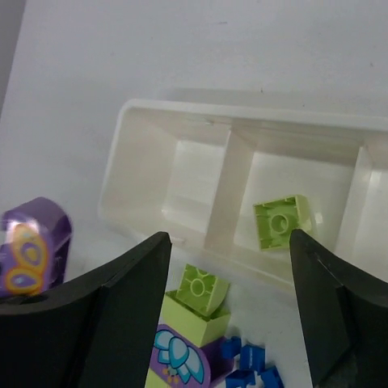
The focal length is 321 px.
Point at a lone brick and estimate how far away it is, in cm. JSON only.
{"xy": [282, 219], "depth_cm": 20.8}
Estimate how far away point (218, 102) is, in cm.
27.3
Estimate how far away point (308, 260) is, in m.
0.108
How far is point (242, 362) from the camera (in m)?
0.229
